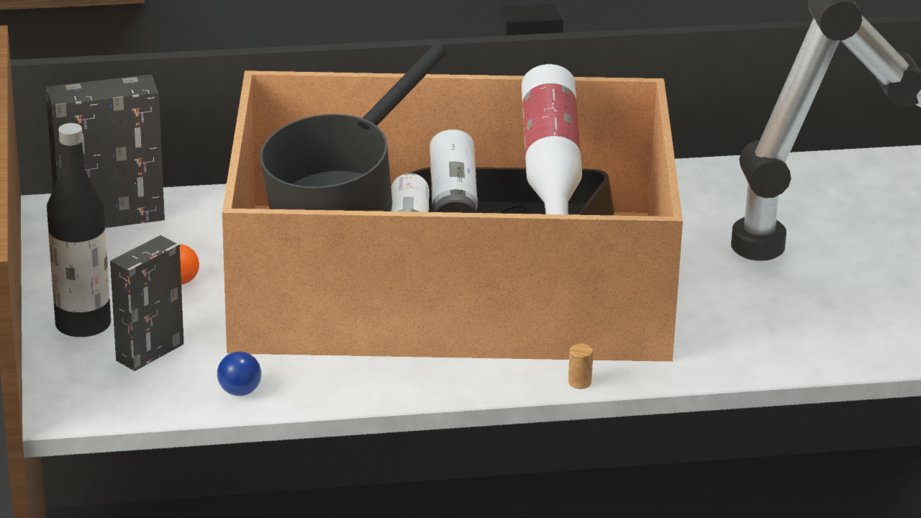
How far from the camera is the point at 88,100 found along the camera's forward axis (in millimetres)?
3700

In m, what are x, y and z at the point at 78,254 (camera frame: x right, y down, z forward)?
(-0.507, -0.006, 3.499)

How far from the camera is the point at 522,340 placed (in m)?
3.53

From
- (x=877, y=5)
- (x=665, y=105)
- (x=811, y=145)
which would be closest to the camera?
(x=665, y=105)

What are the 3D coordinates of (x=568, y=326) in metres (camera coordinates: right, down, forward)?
(0.145, 0.091, 3.515)

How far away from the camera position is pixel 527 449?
4.45 meters

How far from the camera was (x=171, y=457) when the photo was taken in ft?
14.27

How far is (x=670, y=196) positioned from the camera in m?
3.50

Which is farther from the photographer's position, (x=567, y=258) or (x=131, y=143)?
(x=131, y=143)

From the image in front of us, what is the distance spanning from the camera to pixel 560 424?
4430 millimetres

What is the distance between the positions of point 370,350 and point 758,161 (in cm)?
62.1

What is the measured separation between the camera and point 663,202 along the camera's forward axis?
11.851 ft

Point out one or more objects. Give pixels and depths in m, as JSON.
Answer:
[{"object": "pot", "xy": [337, 155], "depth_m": 3.595}, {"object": "ball", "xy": [239, 373], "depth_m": 3.417}]

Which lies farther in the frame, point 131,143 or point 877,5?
point 877,5

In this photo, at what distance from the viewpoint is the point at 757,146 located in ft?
12.19

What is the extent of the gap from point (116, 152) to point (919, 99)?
1149 mm

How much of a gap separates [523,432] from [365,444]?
26.7 centimetres

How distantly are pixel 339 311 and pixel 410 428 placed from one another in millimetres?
190
